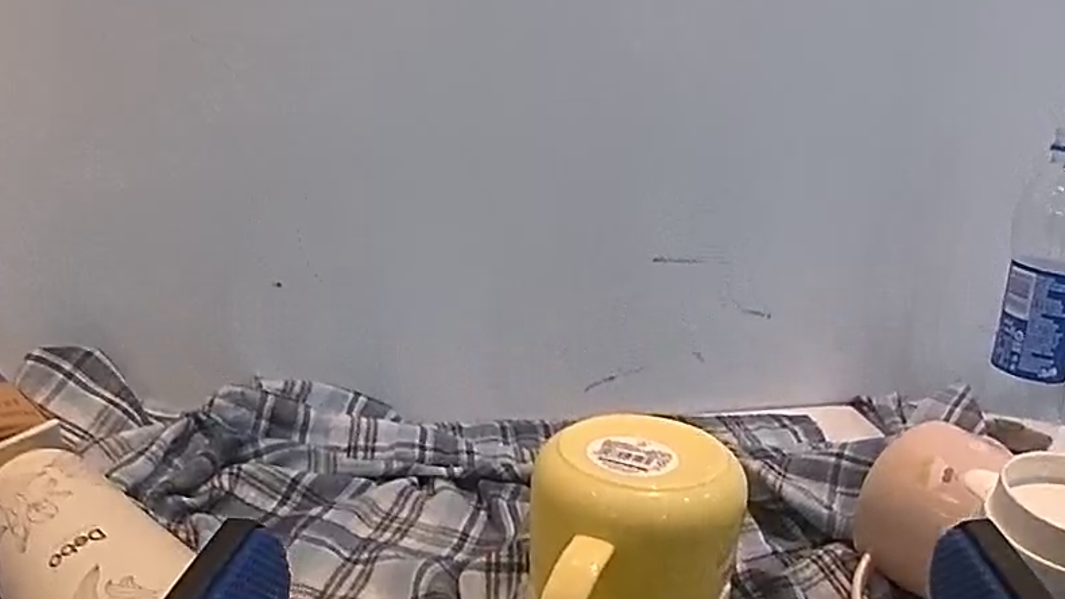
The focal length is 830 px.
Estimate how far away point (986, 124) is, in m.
0.613
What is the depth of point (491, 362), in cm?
52.5
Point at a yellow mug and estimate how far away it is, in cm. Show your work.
Pixel: (636, 503)
Endpoints: (529, 555), (734, 561)
Span in the image = sqrt((734 - 529)**2 + (561 - 555)**2) = 205 px
Real span ~ 7.6 cm
Depth = focal length * real span / span in the image = 830 * 7.6 / 205 = 30.8 cm
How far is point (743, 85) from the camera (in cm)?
53.2
